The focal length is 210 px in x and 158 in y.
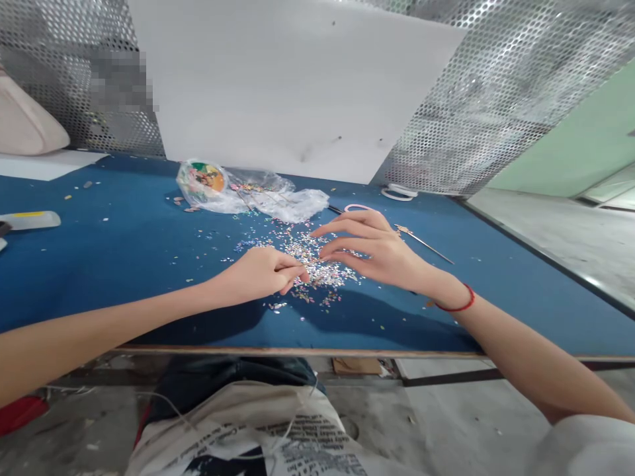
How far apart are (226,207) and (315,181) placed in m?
0.339

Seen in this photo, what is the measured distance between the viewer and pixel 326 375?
36.27 inches

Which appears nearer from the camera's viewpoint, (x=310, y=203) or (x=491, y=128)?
(x=310, y=203)

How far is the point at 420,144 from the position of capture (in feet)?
2.142

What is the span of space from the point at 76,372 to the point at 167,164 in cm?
112.7

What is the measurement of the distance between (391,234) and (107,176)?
0.600m

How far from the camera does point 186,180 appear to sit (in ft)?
1.188

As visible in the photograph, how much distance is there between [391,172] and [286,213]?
0.462m

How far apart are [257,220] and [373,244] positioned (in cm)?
24.3

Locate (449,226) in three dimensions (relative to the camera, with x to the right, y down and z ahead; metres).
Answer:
(0.318, -0.036, 0.599)

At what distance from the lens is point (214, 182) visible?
0.400 meters

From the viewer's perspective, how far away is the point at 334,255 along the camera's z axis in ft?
0.859

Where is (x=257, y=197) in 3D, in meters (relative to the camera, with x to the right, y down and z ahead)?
(-0.138, -0.124, 0.466)

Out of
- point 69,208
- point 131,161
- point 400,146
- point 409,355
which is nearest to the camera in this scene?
point 409,355

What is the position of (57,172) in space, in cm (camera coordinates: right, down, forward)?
(-56.6, -19.1, 36.1)

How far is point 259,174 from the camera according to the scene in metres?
0.555

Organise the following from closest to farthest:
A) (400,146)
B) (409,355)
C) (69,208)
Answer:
(409,355)
(69,208)
(400,146)

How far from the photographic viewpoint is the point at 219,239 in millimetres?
322

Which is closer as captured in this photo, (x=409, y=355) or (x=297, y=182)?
(x=409, y=355)

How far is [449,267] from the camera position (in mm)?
432

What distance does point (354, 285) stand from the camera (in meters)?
0.319

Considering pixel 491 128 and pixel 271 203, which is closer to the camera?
pixel 271 203

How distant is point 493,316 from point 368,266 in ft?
0.454
